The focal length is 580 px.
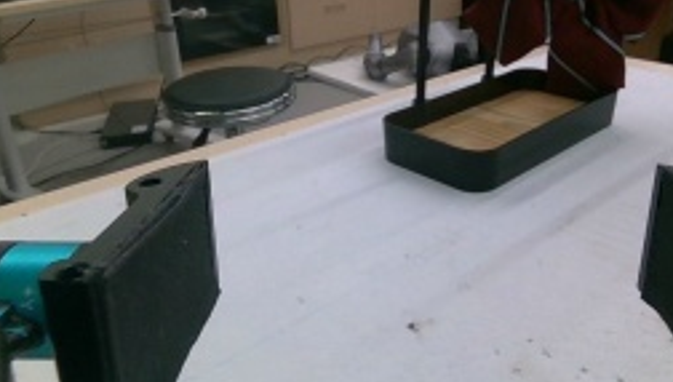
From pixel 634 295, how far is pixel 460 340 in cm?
9.3

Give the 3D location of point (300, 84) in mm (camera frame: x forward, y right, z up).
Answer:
(2773, -169, 513)

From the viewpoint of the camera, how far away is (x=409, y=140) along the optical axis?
40.2 cm

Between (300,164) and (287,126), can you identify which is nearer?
(300,164)

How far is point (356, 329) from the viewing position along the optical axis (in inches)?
10.52

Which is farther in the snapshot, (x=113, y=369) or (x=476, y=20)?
(x=476, y=20)

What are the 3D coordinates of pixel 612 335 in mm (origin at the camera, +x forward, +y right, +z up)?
(252, 123, -64)

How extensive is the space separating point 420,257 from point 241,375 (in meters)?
0.116

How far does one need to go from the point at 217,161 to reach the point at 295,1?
8.472ft

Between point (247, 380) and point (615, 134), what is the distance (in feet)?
1.167

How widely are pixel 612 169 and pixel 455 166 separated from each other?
0.119 metres

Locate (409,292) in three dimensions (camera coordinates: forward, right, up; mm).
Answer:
(288, 37, -50)

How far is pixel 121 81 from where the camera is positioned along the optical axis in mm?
1937

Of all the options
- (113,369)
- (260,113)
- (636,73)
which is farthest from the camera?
(260,113)

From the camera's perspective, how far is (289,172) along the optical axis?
1.376 feet

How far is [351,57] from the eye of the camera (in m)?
3.090

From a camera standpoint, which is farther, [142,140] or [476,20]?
[142,140]

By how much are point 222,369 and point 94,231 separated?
158 mm

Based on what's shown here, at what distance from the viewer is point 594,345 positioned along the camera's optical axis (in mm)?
247

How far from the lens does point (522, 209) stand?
0.355m

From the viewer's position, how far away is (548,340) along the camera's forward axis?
0.825ft

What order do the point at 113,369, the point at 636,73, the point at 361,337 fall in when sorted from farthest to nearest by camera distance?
the point at 636,73, the point at 361,337, the point at 113,369

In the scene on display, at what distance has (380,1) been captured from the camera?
3133 mm
